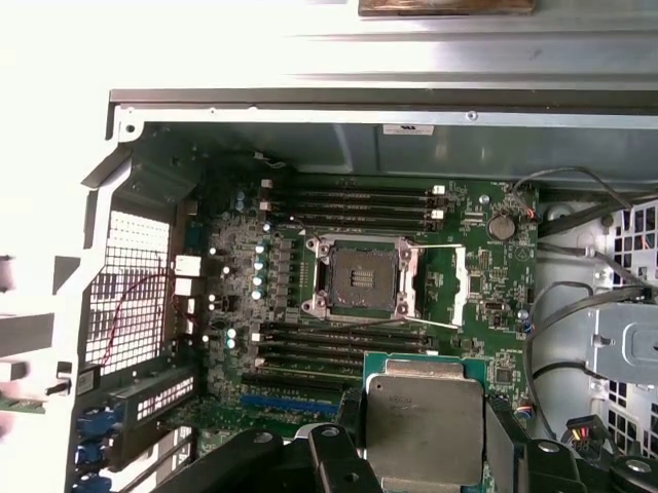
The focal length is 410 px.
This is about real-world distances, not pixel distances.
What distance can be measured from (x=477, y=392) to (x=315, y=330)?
21.9 cm

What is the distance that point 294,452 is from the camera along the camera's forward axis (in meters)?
0.110

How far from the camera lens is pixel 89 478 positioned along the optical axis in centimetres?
25.6

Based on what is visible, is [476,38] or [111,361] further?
[476,38]

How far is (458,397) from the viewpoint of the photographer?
14.8 cm

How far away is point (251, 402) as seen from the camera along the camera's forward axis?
0.358 metres

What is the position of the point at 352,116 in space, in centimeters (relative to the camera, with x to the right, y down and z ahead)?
(1.3, -7.2, 21.3)

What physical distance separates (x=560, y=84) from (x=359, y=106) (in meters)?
0.247

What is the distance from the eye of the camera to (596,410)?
1.106ft

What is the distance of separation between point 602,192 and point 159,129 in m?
0.345

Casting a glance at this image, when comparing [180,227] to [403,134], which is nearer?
[403,134]

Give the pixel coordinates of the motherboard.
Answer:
[483, 277]

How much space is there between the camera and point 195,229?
37.1cm

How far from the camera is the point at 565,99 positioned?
197 mm

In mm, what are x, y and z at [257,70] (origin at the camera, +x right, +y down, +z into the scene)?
(-68, -180, 397)

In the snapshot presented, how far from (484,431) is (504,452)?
0.025 metres

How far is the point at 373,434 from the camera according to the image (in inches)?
5.75

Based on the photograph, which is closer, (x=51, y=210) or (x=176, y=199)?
(x=176, y=199)

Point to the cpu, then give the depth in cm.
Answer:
[424,425], 14.6 cm
